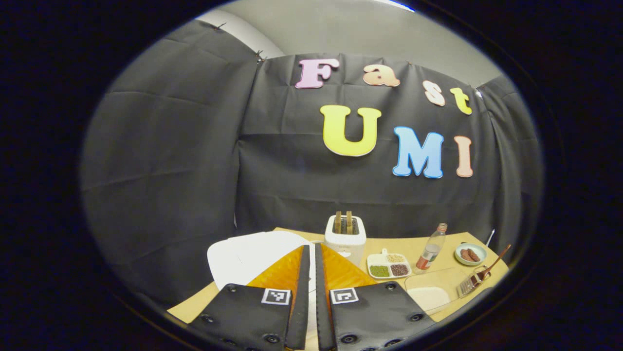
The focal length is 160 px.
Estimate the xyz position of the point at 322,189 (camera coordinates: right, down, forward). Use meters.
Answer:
(0.055, 0.069, 0.836)

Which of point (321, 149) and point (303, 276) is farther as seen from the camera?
point (321, 149)

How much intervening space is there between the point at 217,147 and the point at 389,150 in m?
0.978

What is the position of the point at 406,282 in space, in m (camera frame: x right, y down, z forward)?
(0.318, 0.400, 0.339)

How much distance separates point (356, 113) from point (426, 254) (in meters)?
0.848

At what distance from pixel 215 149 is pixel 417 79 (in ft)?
4.692

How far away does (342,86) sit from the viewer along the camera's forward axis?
79.9 centimetres

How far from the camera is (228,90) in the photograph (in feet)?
2.428

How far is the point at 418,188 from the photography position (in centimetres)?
74.6

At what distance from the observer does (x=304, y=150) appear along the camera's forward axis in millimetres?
848

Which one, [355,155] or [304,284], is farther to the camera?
[355,155]

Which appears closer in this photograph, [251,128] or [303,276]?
[303,276]

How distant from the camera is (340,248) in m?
0.432

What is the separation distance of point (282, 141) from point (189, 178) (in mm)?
575

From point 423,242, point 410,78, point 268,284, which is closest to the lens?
point 268,284

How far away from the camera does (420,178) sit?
74.0 centimetres

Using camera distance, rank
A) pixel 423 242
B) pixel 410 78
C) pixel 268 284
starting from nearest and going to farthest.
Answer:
1. pixel 268 284
2. pixel 423 242
3. pixel 410 78

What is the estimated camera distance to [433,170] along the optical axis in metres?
0.719

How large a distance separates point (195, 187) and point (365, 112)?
103.7 cm

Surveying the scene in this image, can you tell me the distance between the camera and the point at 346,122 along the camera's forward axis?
0.810 m

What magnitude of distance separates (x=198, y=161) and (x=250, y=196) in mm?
404

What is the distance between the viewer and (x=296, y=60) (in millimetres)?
867

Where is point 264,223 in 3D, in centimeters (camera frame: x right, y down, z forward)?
(-30.1, 32.1, 89.9)
